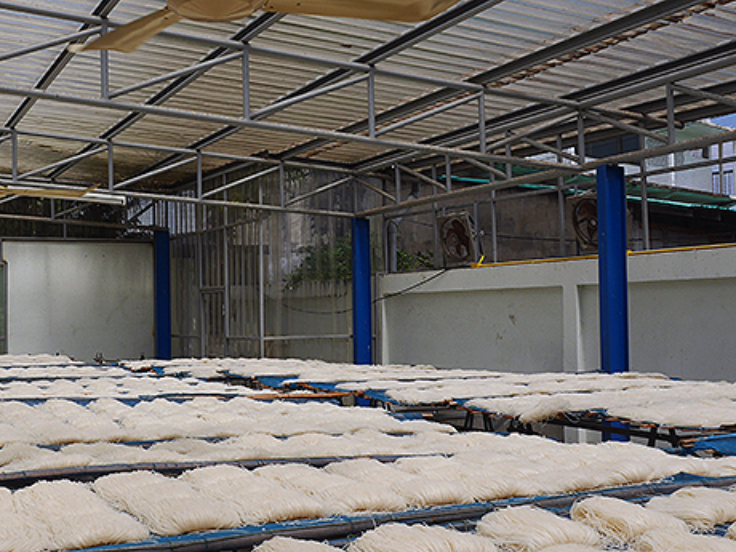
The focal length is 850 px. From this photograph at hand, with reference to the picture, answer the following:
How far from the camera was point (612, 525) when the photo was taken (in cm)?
279

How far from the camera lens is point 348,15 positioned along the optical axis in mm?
3690

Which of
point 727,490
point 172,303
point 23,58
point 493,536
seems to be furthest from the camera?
point 172,303

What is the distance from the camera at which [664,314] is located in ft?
33.7

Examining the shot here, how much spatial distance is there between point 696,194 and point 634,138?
8.15ft

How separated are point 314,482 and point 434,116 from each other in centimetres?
798

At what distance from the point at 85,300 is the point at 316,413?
11.0 metres

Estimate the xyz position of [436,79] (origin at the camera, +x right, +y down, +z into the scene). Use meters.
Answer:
(0.65, -1.93, 8.54)

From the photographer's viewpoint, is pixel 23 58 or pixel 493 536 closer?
pixel 493 536

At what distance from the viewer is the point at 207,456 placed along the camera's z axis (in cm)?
390

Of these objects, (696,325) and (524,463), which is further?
(696,325)

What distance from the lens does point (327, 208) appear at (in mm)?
13654

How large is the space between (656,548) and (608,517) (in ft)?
0.83

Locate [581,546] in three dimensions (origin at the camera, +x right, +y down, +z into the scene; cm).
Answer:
(61, 78, 253)

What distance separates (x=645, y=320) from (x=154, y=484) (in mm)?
8425

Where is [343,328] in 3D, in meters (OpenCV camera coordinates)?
(-0.41, 0.84, 13.56)

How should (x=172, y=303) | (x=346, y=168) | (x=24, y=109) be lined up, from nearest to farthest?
(x=24, y=109), (x=346, y=168), (x=172, y=303)

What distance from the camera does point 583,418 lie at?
5785 mm

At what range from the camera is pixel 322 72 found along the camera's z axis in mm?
8819

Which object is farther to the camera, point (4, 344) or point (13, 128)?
point (4, 344)

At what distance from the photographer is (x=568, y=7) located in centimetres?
718

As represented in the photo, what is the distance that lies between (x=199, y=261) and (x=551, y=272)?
6778 millimetres

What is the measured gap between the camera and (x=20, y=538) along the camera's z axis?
7.64ft
